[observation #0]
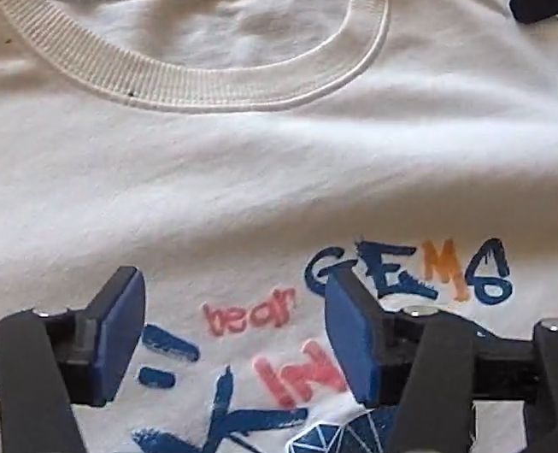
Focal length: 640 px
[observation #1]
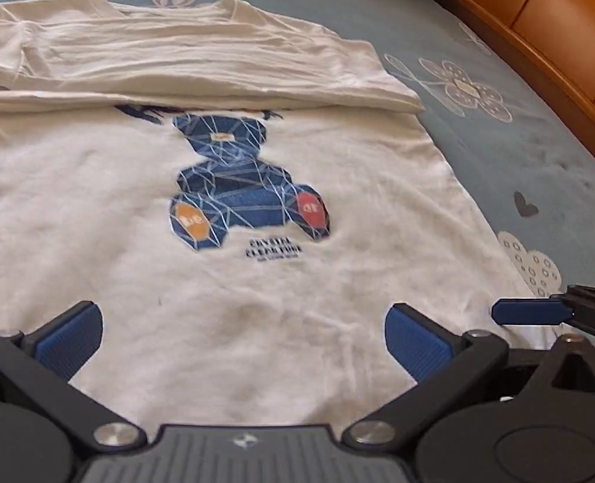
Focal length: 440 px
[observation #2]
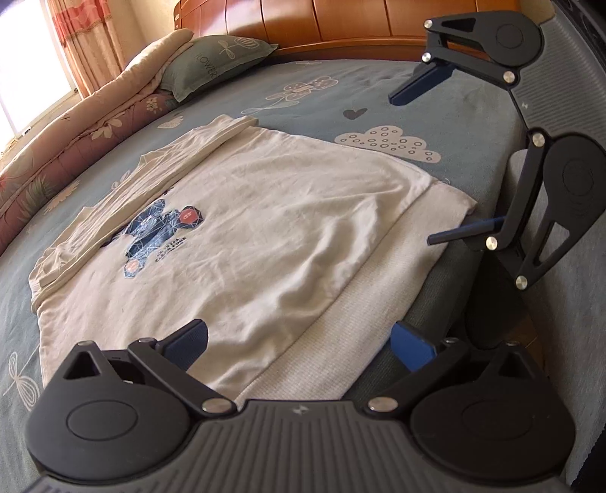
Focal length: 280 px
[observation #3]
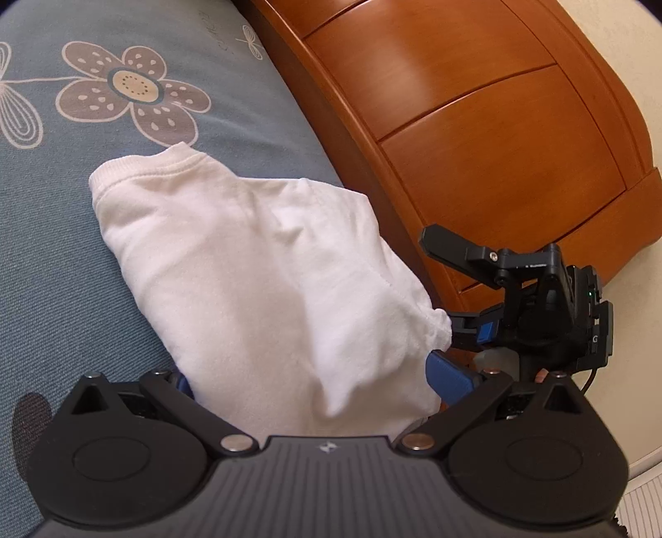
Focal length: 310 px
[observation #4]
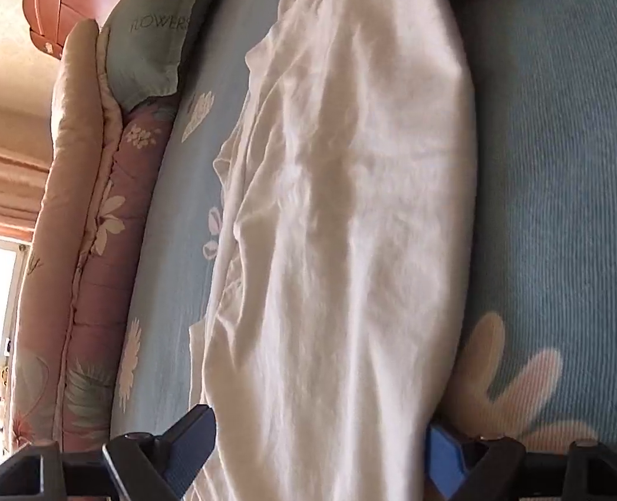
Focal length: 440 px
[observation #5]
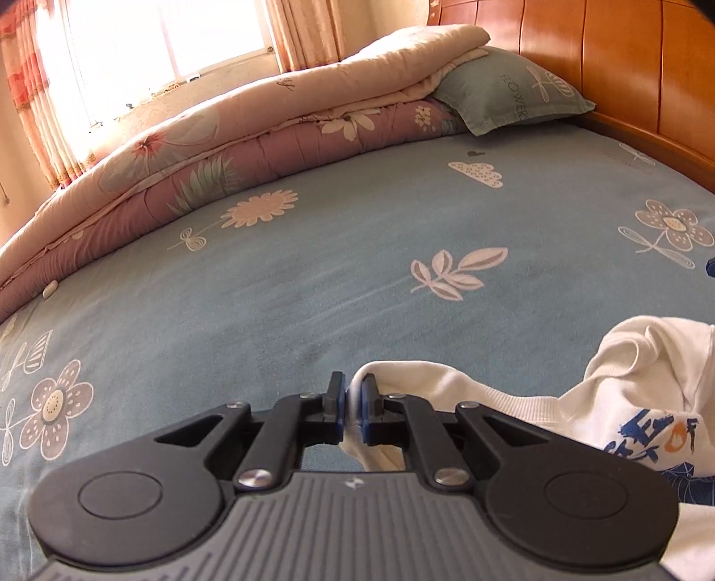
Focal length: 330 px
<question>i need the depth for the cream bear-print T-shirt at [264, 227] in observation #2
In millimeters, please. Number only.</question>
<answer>241</answer>
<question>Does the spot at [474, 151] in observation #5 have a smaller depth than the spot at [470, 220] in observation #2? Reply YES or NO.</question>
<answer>NO</answer>
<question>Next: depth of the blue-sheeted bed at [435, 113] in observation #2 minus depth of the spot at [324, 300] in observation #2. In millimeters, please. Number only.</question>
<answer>155</answer>
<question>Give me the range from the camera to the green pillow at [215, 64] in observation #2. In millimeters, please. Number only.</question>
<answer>781</answer>
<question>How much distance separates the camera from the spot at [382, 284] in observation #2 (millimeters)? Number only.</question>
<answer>177</answer>
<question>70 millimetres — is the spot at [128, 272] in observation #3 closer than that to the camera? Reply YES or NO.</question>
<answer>NO</answer>
